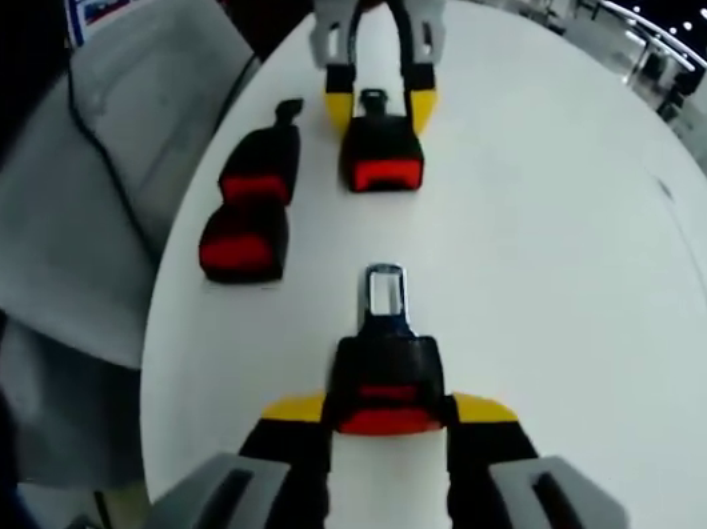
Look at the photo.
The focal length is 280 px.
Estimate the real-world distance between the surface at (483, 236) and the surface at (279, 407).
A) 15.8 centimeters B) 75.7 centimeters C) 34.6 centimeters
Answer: A) 15.8 centimeters
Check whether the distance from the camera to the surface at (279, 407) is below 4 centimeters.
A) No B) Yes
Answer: A) No
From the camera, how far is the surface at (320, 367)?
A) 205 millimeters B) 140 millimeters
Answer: B) 140 millimeters
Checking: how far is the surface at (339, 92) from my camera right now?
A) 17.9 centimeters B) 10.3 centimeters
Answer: A) 17.9 centimeters
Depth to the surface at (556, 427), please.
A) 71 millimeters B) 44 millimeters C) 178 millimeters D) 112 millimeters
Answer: D) 112 millimeters
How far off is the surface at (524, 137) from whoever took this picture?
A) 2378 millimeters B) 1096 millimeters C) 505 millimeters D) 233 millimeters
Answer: D) 233 millimeters
